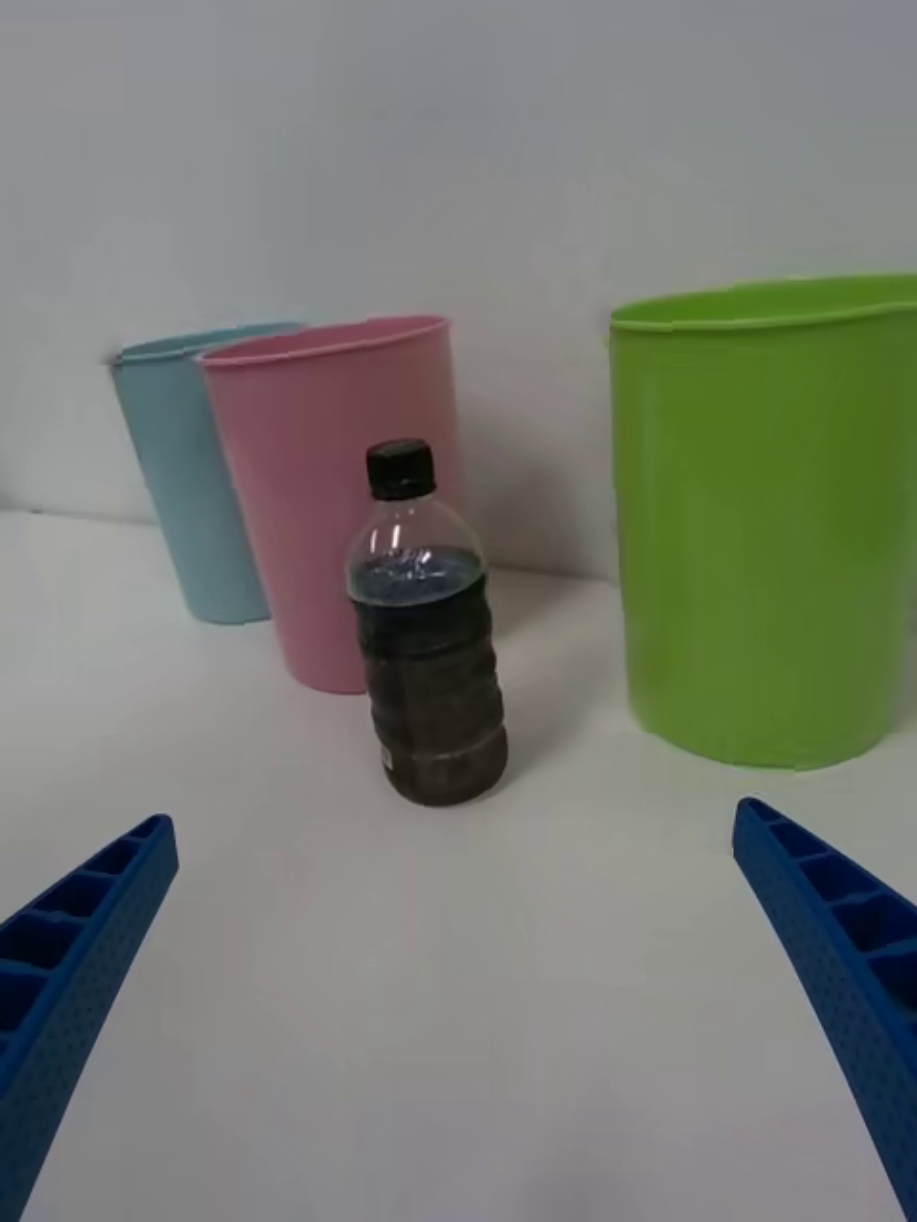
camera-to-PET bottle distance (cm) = 34.7
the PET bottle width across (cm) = 6.5
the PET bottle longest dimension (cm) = 18.5
